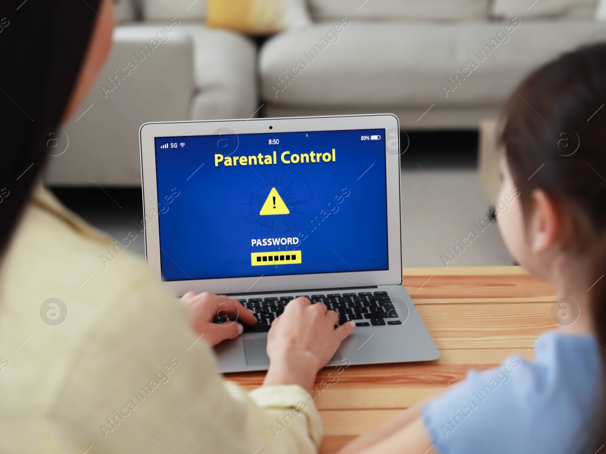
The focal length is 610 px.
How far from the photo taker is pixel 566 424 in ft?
1.70

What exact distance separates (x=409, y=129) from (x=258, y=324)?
8.31 ft

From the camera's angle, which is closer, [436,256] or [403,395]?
[403,395]

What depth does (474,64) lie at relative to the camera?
2.91 metres

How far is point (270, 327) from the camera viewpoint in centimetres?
85

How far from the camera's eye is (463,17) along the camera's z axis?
3414mm

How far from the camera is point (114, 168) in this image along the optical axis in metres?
2.51

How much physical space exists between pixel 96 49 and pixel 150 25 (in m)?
3.20

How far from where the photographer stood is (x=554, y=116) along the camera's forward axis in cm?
52

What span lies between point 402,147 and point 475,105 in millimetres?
546

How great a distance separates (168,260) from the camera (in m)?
0.96

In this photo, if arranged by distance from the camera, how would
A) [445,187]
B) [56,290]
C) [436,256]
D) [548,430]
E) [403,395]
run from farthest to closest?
[445,187], [436,256], [403,395], [548,430], [56,290]

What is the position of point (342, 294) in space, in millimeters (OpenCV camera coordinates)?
(61, 103, 940)

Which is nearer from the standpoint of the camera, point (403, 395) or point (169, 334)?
point (169, 334)

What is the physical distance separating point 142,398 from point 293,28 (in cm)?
310

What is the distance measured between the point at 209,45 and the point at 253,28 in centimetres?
46

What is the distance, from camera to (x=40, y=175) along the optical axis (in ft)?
1.29

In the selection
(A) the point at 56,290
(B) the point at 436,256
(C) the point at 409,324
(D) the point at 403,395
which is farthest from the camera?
(B) the point at 436,256

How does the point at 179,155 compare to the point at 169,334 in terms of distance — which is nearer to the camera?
the point at 169,334

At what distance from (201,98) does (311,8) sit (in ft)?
4.04

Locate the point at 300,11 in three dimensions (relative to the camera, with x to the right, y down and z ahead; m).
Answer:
(-0.01, -1.17, 3.32)

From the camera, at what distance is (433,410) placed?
0.55m

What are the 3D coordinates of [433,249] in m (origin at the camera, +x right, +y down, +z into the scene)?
(0.51, 0.09, 2.38)
